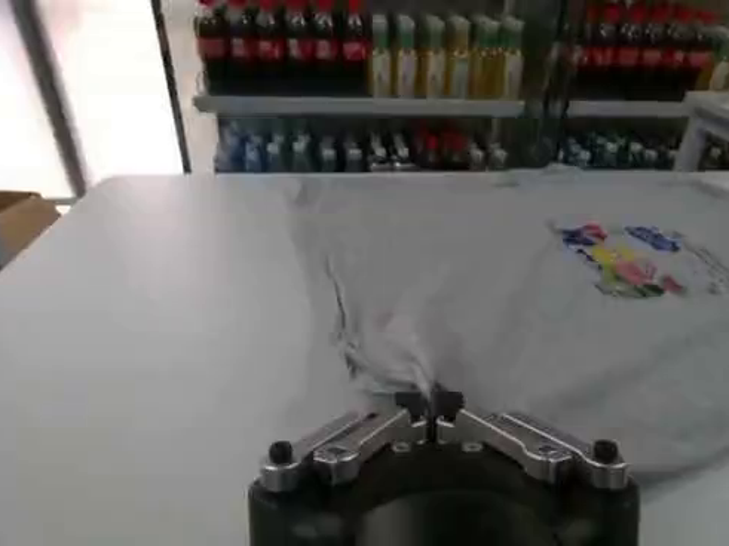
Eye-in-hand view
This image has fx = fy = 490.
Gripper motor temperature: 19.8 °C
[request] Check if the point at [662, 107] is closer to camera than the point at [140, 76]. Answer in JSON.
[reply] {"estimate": true}
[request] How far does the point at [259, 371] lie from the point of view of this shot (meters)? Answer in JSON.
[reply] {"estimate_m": 0.33}
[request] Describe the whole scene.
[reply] A two-fingered gripper is pinching part of a pale cloth with a colourful print, which is spread over a white table. Behind the table are shelves stocked with rows of bottles. A bright area is at the upper left, and part of a brown box shows at the left edge.
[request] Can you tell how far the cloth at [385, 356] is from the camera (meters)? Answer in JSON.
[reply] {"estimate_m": 0.33}
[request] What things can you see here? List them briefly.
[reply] Gripper, cloth, table, shelves, bottles, brown box
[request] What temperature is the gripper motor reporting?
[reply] The gripper motor is reporting 19.8 °C.
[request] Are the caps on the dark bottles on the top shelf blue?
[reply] No, they are red.
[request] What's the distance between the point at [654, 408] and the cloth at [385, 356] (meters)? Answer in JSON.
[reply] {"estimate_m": 0.17}
